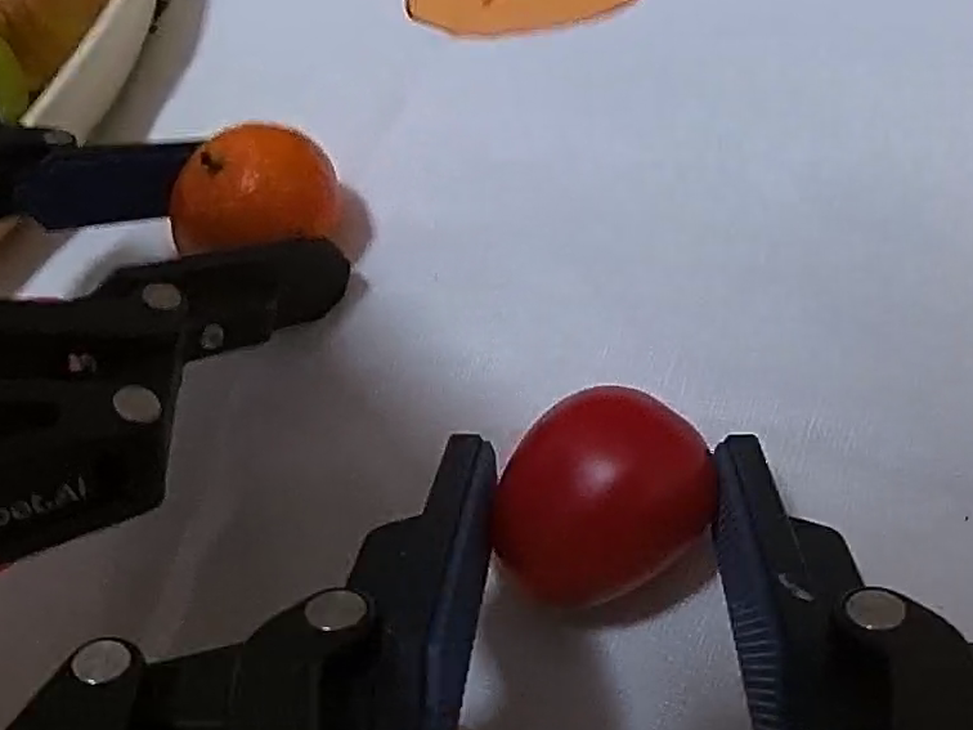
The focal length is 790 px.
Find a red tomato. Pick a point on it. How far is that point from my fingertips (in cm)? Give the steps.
Where the fingertips would meet: at (601, 476), depth: about 12.9 cm
Red tomato: at (604, 496), depth: about 10.9 cm
Ahead = object depth - fingertip depth = 10.9 - 12.9 = -2.0 cm
Right of the fingertips: about 0.0 cm
Down from the fingertips: about -0.3 cm
Distance = sqrt(ahead^2 + right^2 + down^2) = sqrt((-2.0)^2 + 0.0^2 + (-0.3)^2) = 2.0 cm
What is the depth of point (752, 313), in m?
0.147
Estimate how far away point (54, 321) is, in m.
0.099
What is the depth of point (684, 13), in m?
0.193
